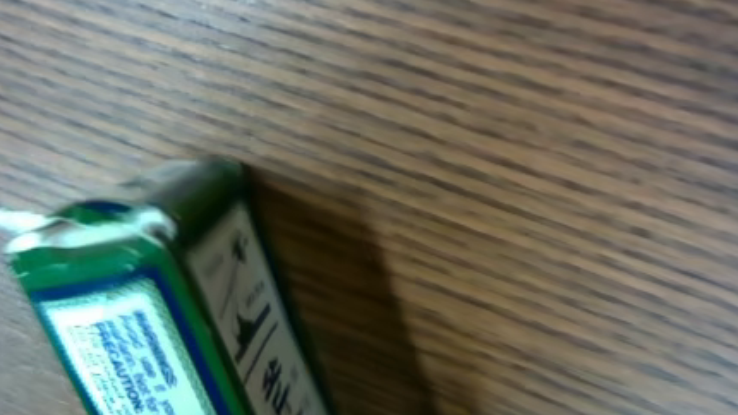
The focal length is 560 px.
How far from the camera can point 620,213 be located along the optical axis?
0.078m

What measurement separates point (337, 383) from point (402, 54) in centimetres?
5.7

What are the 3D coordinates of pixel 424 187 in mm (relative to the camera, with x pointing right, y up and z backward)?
(8, 3, -82)

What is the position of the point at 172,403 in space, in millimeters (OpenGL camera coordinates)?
(-24, -24, -65)

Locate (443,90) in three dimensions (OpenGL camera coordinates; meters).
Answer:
(0.010, 0.016, -0.077)

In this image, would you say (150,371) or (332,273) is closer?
(150,371)

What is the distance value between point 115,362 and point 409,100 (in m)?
0.051

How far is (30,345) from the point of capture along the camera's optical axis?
0.112 m

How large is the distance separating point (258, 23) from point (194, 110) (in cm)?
1.7

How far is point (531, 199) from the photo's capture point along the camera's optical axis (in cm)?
7.9

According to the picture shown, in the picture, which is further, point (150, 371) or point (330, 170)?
point (330, 170)

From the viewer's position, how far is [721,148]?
0.073m

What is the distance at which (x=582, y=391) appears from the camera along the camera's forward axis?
88mm

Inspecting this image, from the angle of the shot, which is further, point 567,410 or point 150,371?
point 567,410

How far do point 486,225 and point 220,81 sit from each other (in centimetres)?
4.4

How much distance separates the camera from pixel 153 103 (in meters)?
0.086

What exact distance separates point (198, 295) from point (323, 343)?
3.6 centimetres

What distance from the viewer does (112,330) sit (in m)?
0.062

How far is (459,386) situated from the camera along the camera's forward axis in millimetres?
92

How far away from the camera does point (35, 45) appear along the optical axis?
8.6 cm

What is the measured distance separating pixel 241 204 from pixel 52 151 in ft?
0.131
